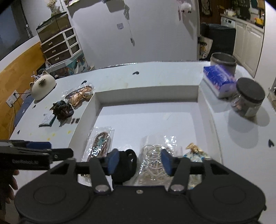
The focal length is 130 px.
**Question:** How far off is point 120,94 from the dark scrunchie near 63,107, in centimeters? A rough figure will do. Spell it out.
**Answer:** twenty-one centimetres

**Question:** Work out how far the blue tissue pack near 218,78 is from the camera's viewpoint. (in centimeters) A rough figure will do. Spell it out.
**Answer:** thirty-three centimetres

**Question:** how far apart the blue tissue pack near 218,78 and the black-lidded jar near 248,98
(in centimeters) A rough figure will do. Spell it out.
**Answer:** twelve centimetres

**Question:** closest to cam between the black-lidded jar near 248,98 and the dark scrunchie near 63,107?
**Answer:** the black-lidded jar

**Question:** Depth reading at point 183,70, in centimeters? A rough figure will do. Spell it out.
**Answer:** forty-seven centimetres

